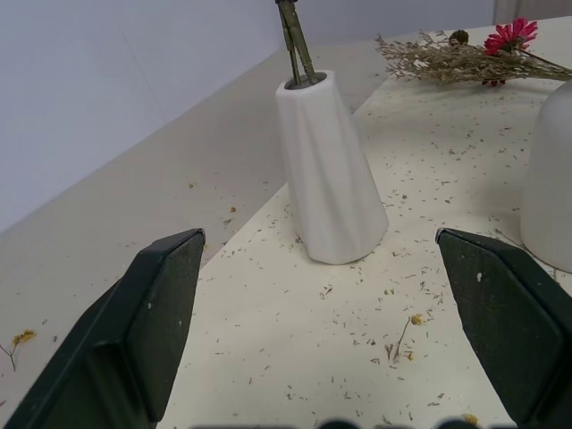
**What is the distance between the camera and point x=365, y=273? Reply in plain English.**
The camera depth at point x=365, y=273 is 25.4 cm.

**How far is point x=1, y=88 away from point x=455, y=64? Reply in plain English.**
Measured in 3D, the distance from point x=1, y=88 to point x=455, y=64 is 59.1 cm.

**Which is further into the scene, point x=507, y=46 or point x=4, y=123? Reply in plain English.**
Looking at point x=507, y=46 and point x=4, y=123, the one further back is point x=4, y=123.

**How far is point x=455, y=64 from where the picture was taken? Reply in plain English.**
From where the picture was taken, point x=455, y=64 is about 42.2 cm away.

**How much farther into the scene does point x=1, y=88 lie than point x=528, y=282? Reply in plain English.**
Taking point x=528, y=282 as the reference, point x=1, y=88 is farther away by 40.1 cm.

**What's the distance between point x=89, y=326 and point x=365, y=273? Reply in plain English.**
The direct distance between point x=89, y=326 and point x=365, y=273 works out to 21.4 cm.

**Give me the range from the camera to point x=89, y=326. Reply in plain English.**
Point x=89, y=326 has a depth from the camera of 6.2 cm.

